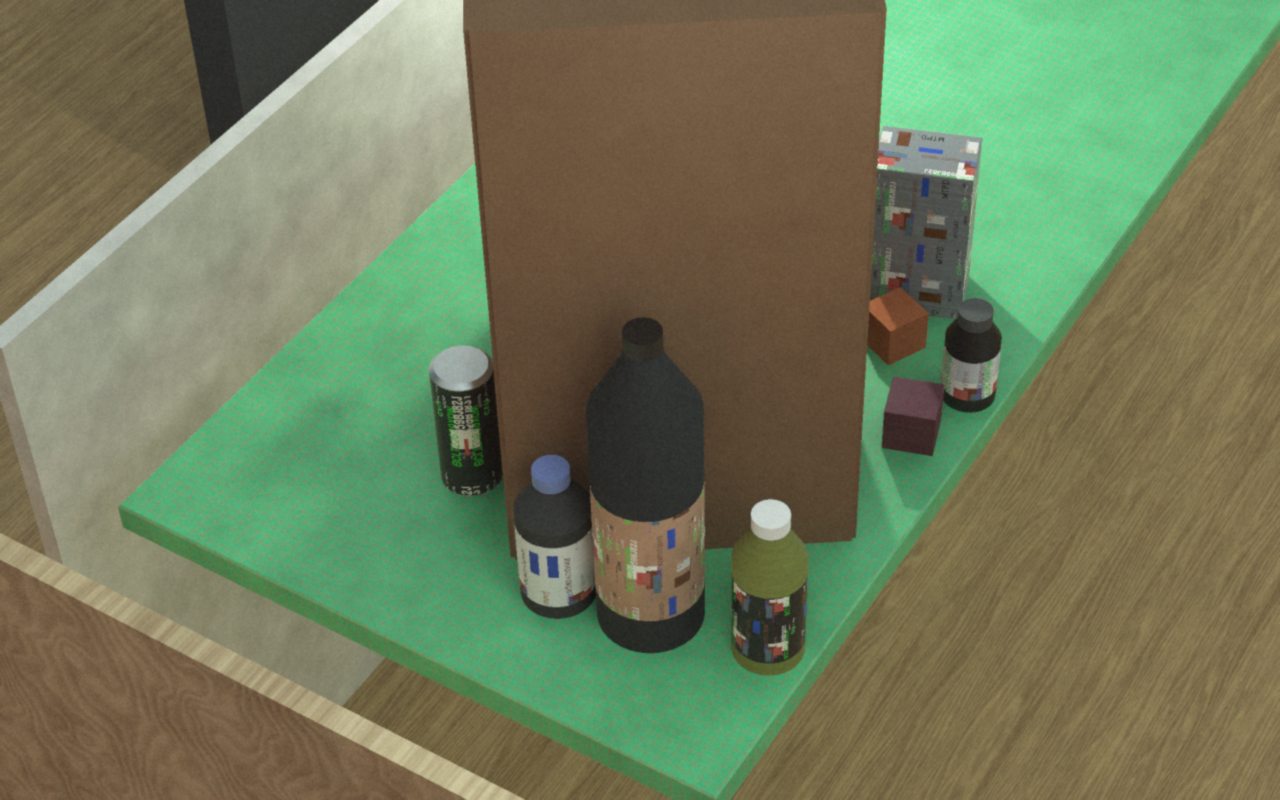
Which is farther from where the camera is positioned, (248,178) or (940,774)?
(940,774)

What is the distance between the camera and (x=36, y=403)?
6.785ft

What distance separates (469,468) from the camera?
6.732 ft

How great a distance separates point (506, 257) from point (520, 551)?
0.272 metres

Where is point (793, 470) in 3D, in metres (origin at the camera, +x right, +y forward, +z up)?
(0.124, 1.972, -0.057)

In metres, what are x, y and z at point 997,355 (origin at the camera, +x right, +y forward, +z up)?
(0.307, 2.105, 0.038)

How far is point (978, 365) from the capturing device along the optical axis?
6.888 feet

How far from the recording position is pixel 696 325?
1.854m

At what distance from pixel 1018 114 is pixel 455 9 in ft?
1.866

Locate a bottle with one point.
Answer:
(647, 496)

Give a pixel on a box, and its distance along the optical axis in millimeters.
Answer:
(925, 216), 2148 millimeters

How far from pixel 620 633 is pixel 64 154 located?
181.0cm

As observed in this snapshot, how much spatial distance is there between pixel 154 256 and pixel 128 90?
59.75 inches

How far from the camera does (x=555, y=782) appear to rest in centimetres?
268.0

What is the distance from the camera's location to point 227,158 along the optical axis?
2179 millimetres

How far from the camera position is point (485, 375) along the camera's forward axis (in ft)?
6.548

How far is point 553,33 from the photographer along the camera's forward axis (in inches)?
65.23

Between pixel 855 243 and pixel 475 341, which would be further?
pixel 475 341

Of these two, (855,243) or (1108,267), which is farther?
(1108,267)
